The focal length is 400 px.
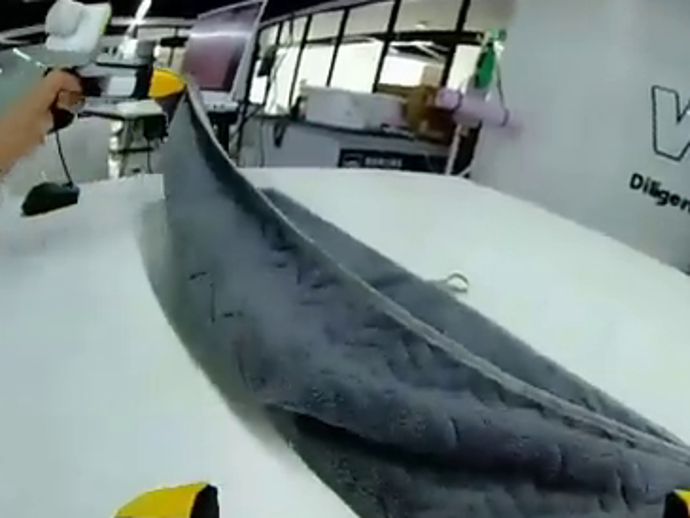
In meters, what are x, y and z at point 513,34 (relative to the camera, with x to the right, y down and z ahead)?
(1.111, -1.702, 2.431)

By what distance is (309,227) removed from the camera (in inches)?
18.70

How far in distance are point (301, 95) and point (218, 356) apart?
8.700 ft

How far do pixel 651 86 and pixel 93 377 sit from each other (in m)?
2.87

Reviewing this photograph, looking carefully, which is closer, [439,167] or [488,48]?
[488,48]

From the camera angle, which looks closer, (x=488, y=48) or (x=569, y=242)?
(x=569, y=242)

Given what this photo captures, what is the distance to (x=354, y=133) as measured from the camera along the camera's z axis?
2360 millimetres

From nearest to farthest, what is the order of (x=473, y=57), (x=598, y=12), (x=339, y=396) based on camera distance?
1. (x=339, y=396)
2. (x=598, y=12)
3. (x=473, y=57)

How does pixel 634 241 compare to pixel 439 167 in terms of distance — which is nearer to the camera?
pixel 634 241

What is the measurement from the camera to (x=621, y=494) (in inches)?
5.28

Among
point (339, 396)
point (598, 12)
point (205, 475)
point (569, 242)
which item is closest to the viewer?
point (205, 475)

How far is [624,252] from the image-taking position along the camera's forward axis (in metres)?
0.71

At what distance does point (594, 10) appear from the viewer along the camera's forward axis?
77.82 inches

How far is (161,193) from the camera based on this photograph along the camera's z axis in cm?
57.1

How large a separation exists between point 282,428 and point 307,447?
0.69 inches

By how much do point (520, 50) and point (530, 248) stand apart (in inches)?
101.12

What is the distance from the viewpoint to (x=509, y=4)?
307.4 centimetres

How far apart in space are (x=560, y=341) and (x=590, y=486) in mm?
180

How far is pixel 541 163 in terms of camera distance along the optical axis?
245.7 cm

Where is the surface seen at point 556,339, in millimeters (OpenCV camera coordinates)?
(179, 66, 302)

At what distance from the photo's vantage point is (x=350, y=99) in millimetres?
2355

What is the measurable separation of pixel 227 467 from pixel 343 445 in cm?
5.6

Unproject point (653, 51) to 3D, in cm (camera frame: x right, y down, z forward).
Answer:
(184.0, -146.0, 176.4)
